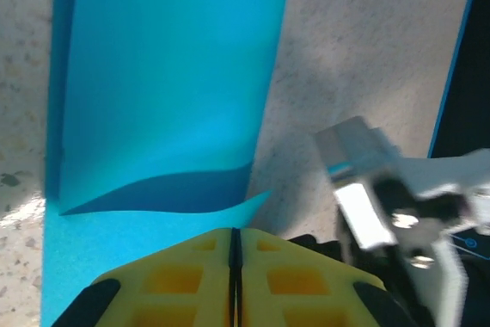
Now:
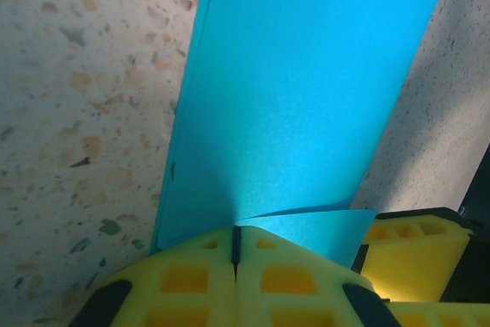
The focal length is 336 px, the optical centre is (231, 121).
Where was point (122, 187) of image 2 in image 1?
[15, 149]
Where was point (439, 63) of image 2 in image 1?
[328, 56]
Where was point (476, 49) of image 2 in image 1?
[372, 44]
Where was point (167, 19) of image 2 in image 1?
[32, 31]
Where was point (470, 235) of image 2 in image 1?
moved
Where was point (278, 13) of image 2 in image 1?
[130, 22]
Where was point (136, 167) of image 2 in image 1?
[25, 135]
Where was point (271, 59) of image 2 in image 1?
[131, 56]
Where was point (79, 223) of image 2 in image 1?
out of view
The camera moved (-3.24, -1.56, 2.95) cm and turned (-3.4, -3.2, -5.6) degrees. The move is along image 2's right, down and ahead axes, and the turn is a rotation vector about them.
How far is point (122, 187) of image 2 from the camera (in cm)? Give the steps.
Same point in image 1: (15, 149)
Lens distortion: small
With the camera's turn undone = (15, 149) rotated by (3.4, 3.2, 5.6) degrees = (40, 109)
Disparity in x = 40 − 122 = -82 px
Pixels from centre = 40 − 231 = -191 px
Depth = (focal length × move right − pixels from centre × move ahead) ÷ disparity = (336 × (-3.24) − (-191) × 2.95) ÷ (-82) = (-1088.64 − (-563.45)) ÷ (-82) = -525.19 ÷ (-82) = 6.4 cm
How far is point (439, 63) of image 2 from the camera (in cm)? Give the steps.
Same point in image 1: (328, 56)
Lens distortion: small
With the camera's turn undone = (328, 56) rotated by (3.4, 3.2, 5.6) degrees = (357, 45)
Disparity in x = 357 − 439 = -82 px
Pixels from centre = 357 − 231 = 126 px
Depth = (focal length × move right − pixels from centre × move ahead) ÷ disparity = (336 × (-3.24) − 126 × 2.95) ÷ (-82) = (-1088.64 − 371.7) ÷ (-82) = -1460.34 ÷ (-82) = 17.8 cm
